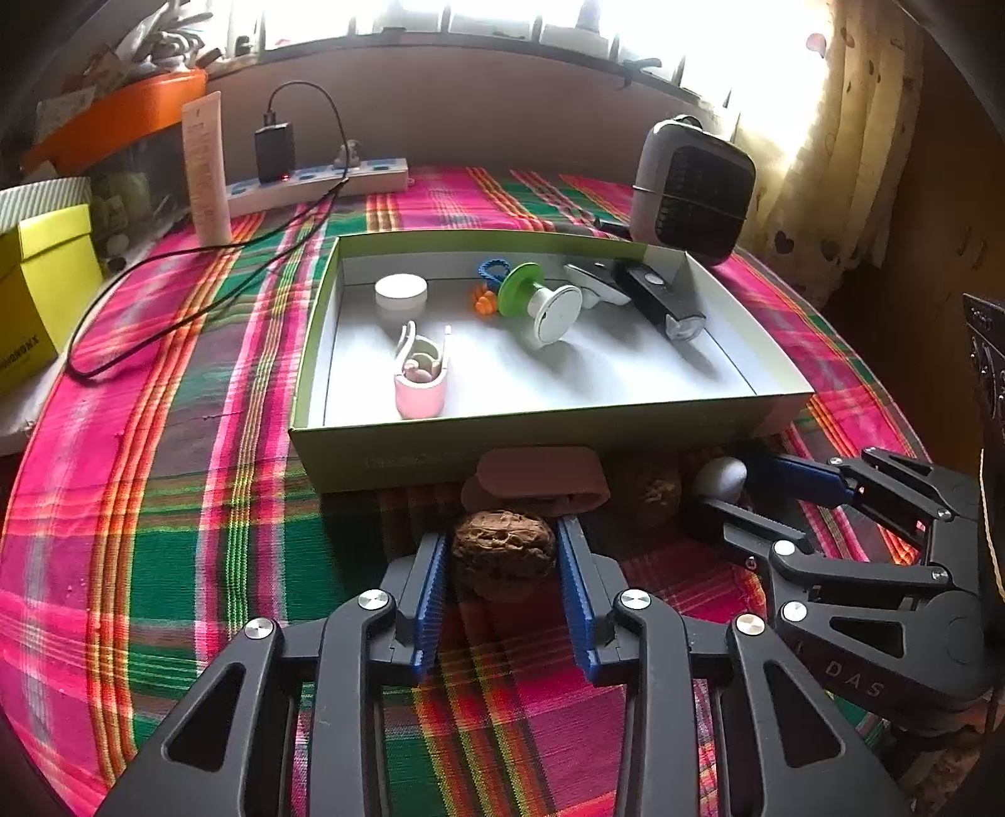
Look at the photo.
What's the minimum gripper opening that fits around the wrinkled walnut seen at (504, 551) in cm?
2.8 centimetres

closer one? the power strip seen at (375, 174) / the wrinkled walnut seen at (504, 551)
the wrinkled walnut

